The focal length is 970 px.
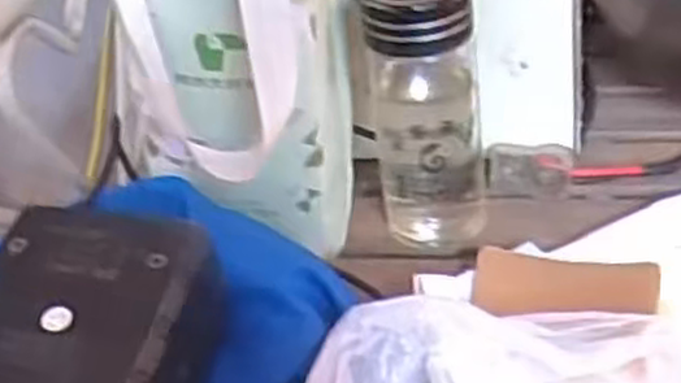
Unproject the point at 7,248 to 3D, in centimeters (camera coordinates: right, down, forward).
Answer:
(-16.2, 2.8, 48.2)

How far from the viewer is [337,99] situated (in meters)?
0.602

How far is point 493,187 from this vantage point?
0.678 metres

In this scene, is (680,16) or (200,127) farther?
(680,16)

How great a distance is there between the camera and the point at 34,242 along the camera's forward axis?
486 mm

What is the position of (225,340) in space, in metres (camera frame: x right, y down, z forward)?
(-0.062, 0.080, 0.525)

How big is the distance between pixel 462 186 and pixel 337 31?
131 mm

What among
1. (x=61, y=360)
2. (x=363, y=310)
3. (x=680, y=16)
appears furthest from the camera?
(x=680, y=16)

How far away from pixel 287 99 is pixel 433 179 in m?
0.151

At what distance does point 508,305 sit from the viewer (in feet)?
1.861

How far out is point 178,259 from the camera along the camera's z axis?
1.549ft

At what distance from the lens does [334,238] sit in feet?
2.151

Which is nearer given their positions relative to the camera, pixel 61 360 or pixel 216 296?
pixel 61 360

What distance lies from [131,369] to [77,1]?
27.5cm

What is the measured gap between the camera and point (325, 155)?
0.600 metres

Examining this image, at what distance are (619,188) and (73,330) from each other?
1.291ft

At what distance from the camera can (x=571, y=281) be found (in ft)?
1.906

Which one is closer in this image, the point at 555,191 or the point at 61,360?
the point at 61,360

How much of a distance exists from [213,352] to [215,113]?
140mm

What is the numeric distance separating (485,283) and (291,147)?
142 mm

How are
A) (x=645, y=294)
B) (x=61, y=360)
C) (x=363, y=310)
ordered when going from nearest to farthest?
(x=61, y=360)
(x=363, y=310)
(x=645, y=294)

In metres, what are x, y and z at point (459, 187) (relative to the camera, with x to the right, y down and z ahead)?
(0.078, -0.003, 0.630)

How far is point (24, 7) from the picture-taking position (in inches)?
20.83
